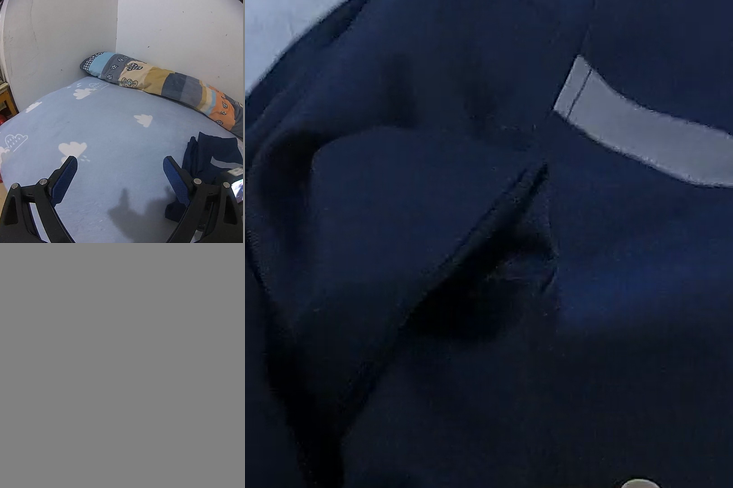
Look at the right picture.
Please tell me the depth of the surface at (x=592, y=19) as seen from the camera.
It's 22.0cm away.

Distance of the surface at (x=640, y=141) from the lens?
It's about 20.4cm away.

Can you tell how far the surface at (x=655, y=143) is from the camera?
Approximately 20.6cm.

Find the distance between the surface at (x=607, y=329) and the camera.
The depth is 15.4cm.

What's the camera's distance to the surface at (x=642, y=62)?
Looks like 21.7cm.

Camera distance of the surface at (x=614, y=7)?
About 22.5cm from the camera.

